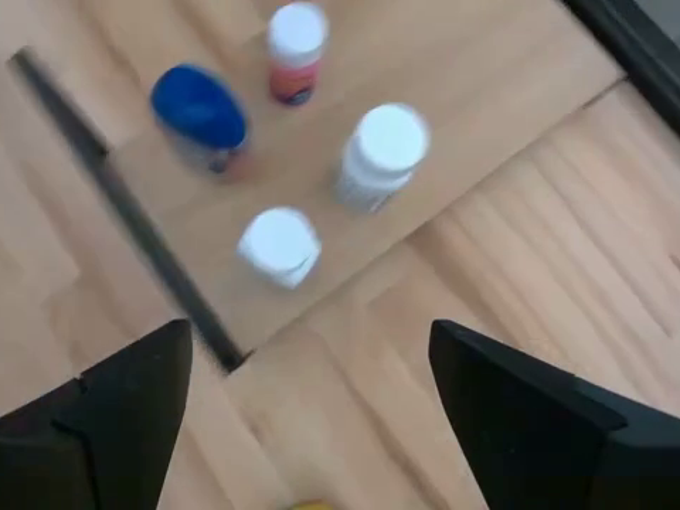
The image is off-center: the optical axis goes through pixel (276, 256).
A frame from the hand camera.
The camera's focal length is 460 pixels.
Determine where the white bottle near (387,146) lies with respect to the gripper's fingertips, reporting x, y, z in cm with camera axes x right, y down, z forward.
(5.9, -8.6, 16.9)

